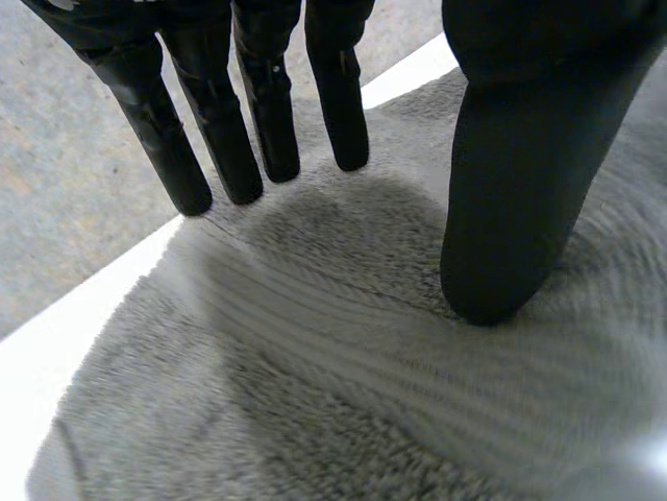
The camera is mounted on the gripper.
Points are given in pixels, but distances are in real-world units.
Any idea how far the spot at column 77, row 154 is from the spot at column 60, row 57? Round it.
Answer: 5 inches.
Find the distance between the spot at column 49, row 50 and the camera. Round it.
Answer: 20 inches.
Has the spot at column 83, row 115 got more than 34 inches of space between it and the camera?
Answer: No.
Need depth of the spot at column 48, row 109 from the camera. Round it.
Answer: 21 inches.
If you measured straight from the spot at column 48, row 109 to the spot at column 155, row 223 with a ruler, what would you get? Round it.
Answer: 8 inches.
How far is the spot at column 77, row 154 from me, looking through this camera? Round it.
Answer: 21 inches.
